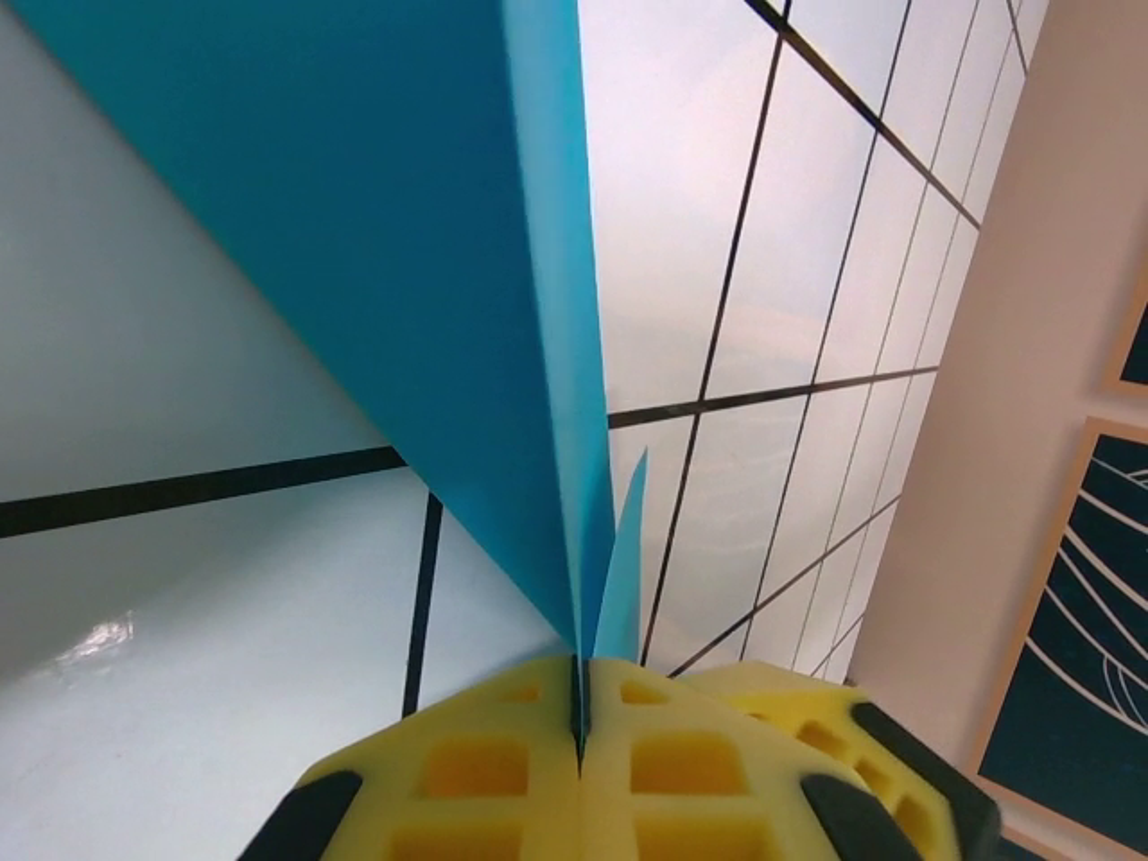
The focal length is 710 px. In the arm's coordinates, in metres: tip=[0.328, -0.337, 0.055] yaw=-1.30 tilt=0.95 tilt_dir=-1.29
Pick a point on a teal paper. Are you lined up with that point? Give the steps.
Teal paper: pixel (381, 153)
Spot straight below the gripper: (363, 572)
Offset right in the picture ≈ -0.008 m (measured parallel to the ground, though from here the point appears right of the landing spot)
Offset up in the picture ≈ 0.066 m
Picture right, in the arm's axes = (cos(yaw), sin(yaw)) = (cos(-1.30), sin(-1.30)) = (0.267, -0.964)
Picture up, in the arm's axes = (-sin(yaw), cos(yaw)) = (0.964, 0.267)
Move = offset right × picture right + offset up × picture up = -0.008 × (0.267, -0.964) + 0.066 × (0.964, 0.267) = (0.061, 0.025) m
New position = tip + move = (0.328, -0.337) + (0.061, 0.025) = (0.389, -0.312) m
Length of the move = √(0.061² + 0.025²) = 0.066 m
Lined up (within 0.02 m)? 0.066 ≥ 0.02, so no
